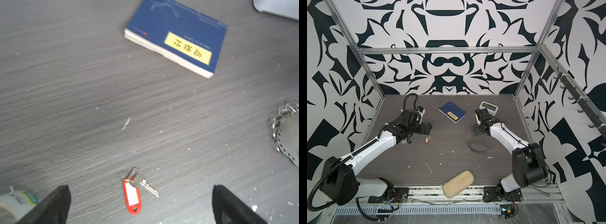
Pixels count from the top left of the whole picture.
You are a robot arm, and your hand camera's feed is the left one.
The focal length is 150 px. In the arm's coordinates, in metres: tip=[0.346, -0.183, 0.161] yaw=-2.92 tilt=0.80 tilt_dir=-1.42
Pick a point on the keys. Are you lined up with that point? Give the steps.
Keys: pixel (136, 189)
Spot straight below the gripper: (130, 177)
Offset right in the picture ≈ 0.010 m
Offset up in the picture ≈ -0.016 m
Picture right, in the arm's axes = (cos(yaw), sin(yaw)) = (cos(-2.92), sin(-2.92)) = (-0.976, -0.220)
Picture up, in the arm's axes = (-sin(yaw), cos(yaw)) = (0.220, -0.976)
Move = offset right × picture right + offset up × picture up = 0.010 × (-0.976, -0.220) + (-0.016) × (0.220, -0.976) = (-0.013, 0.013) m
Target = tip + move = (0.346, -0.183) + (-0.013, 0.013) = (0.333, -0.170) m
Distance to move = √((-0.013)² + 0.013²) = 0.018 m
Lined up (within 0.02 m)? 0.018 < 0.02, so yes
